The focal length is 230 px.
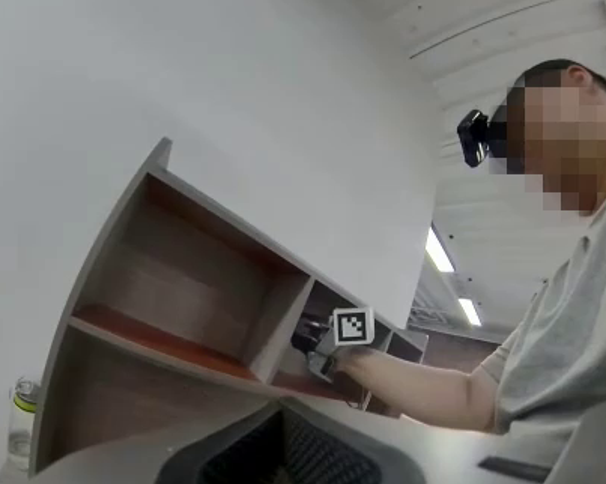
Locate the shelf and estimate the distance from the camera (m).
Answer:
(170, 254), 0.368 m

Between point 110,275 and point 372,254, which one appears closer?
point 110,275

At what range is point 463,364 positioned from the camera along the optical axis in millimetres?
4757

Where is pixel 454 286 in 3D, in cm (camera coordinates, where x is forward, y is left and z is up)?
(365.5, -266.4, -65.9)

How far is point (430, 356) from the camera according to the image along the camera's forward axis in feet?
17.72

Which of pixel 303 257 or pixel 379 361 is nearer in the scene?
pixel 379 361

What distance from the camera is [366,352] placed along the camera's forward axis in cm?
40.4

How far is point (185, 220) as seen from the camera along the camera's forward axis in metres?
0.38

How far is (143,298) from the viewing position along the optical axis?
0.33 m

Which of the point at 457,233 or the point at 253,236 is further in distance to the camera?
the point at 457,233

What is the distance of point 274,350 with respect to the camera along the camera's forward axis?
35.2cm

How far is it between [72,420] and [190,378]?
9.89 inches

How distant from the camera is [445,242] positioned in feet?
9.44

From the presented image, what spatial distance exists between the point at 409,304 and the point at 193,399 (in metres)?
0.87

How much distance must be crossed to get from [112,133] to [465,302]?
4.45 meters

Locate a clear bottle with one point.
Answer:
[23,415]

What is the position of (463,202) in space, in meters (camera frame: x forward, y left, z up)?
(2.158, -1.618, 0.452)

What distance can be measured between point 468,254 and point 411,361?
288.1cm

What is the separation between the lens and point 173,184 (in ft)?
0.89
